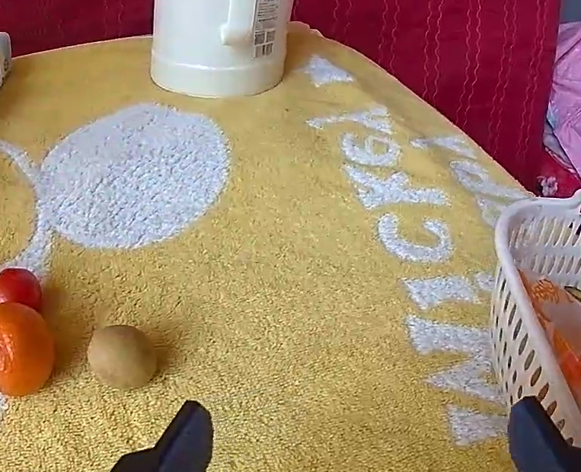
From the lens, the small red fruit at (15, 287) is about 19 centimeters away.
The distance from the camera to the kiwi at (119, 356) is 18 centimeters.
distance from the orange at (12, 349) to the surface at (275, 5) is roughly 32 centimeters
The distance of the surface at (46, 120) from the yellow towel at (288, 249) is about 24 centimeters.
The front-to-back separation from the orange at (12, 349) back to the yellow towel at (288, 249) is 10 centimeters.
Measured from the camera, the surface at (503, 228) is 17 centimeters away.
